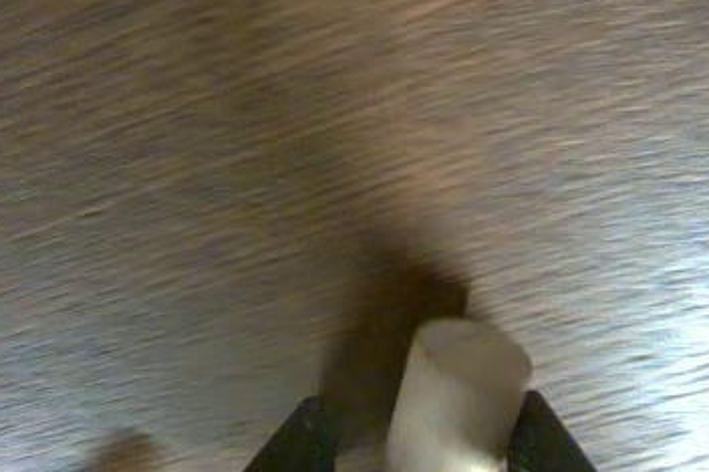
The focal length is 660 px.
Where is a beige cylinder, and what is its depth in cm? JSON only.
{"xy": [468, 376], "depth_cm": 7.9}
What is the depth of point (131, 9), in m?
0.082
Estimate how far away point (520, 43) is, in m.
0.083
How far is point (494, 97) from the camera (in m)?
0.085
